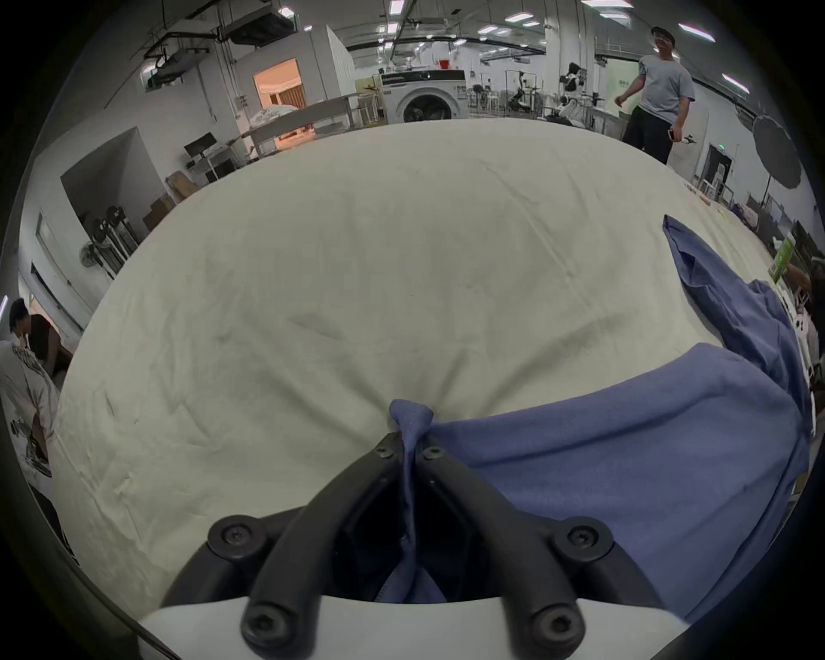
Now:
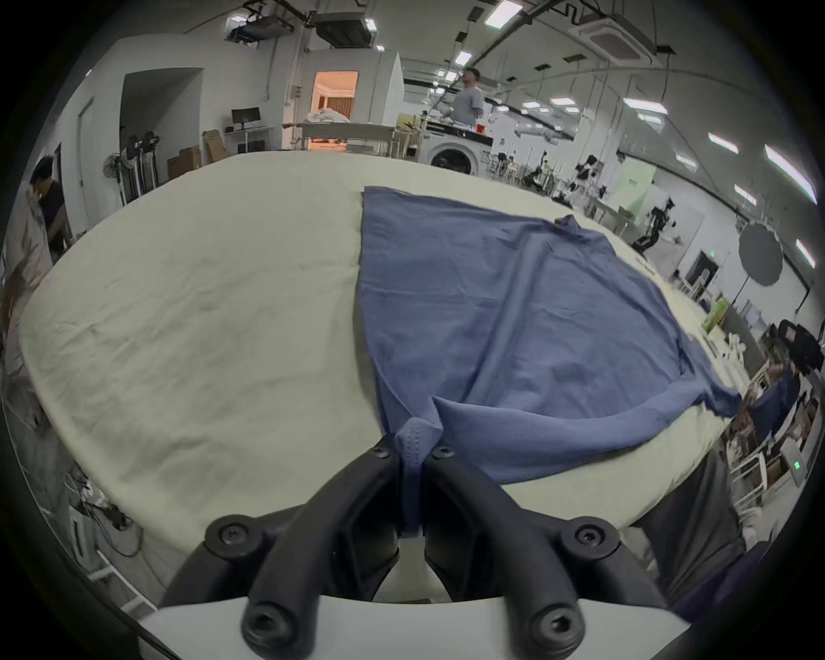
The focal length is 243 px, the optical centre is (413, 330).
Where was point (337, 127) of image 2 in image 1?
[287, 119]
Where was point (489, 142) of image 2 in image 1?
[460, 75]
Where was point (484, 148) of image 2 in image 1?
[457, 84]
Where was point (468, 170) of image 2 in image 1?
[448, 114]
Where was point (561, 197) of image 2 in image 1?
[555, 115]
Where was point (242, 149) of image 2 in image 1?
[211, 176]
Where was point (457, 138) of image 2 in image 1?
[423, 82]
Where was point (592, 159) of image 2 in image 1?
[574, 67]
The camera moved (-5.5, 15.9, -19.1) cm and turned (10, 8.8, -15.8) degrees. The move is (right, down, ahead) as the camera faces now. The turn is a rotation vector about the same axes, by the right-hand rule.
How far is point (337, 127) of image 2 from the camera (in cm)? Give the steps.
Same point in image 1: (287, 119)
Lens distortion: too large to triangulate
Depth ≈ 141.2 cm
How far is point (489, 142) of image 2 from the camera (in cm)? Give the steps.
Same point in image 1: (460, 75)
Lens distortion: too large to triangulate
Depth ≈ 158.7 cm
